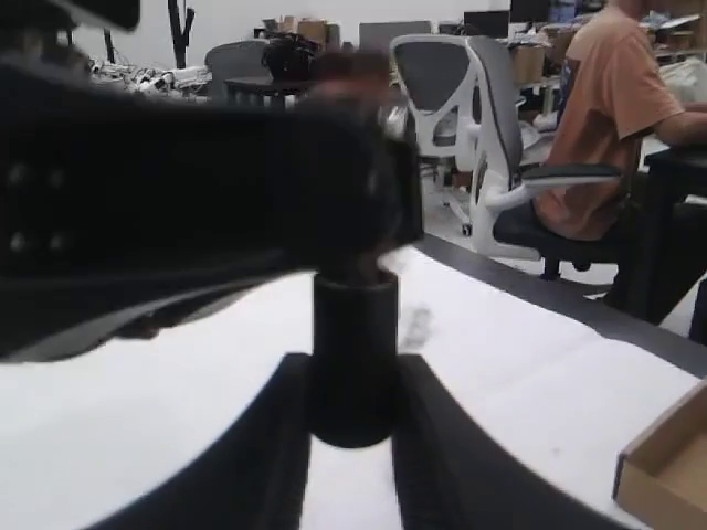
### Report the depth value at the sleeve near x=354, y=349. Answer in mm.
I'd say 106 millimeters.

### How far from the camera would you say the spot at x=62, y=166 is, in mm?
The camera is 103 millimeters from the spot at x=62, y=166.

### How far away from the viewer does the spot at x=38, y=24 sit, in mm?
Maybe 156 millimeters.

